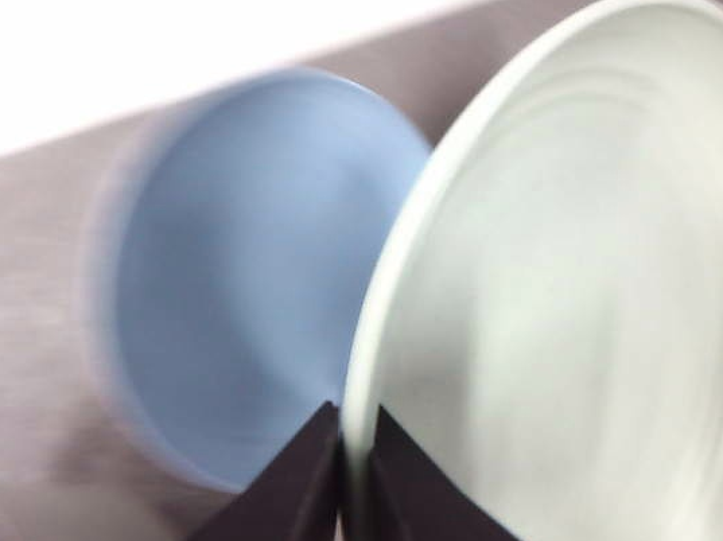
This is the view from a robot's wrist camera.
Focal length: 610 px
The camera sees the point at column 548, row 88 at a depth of 14.3cm.
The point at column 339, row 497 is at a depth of 10.6cm.
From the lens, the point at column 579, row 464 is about 17.3cm away.
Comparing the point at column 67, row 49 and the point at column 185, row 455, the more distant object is the point at column 67, row 49.
